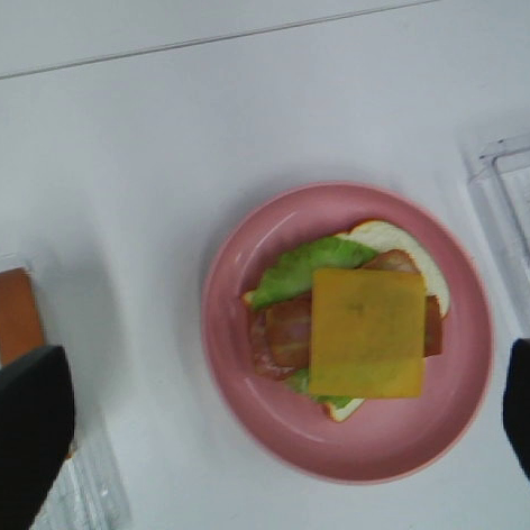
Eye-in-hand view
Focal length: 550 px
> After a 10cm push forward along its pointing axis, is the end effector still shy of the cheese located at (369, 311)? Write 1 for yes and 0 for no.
1
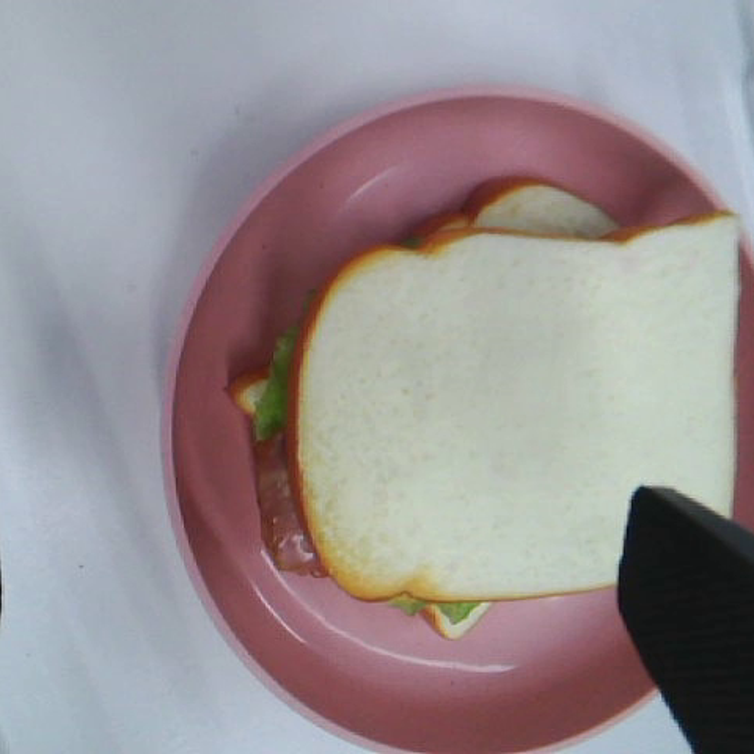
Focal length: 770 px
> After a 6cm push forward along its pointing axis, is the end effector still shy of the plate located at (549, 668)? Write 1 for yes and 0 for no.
1
